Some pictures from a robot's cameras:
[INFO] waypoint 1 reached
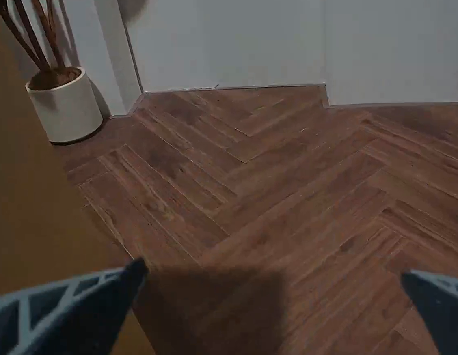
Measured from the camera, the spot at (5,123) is 35 cm away.
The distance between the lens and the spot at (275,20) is 146 cm.
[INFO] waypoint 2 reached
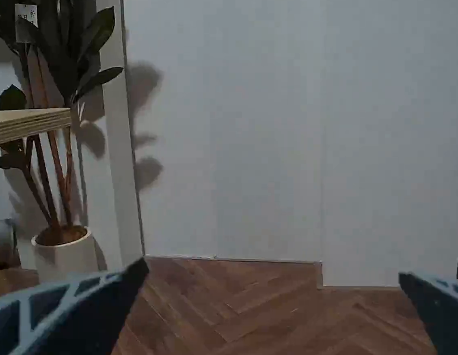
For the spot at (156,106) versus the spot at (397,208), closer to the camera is the spot at (397,208).
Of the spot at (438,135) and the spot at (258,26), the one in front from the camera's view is the spot at (438,135).
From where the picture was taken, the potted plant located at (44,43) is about 131 cm away.
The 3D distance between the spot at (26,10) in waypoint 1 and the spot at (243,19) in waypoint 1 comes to 76 cm.
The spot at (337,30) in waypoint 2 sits 123 cm from the camera.
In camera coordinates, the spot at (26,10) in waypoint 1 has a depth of 129 cm.
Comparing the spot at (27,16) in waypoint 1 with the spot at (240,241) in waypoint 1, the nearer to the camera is the spot at (240,241) in waypoint 1.
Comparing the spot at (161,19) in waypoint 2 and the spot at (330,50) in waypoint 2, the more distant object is the spot at (161,19) in waypoint 2.
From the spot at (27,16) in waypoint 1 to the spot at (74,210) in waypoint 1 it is 113 cm.
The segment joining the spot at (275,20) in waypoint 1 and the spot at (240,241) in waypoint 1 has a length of 92 cm.
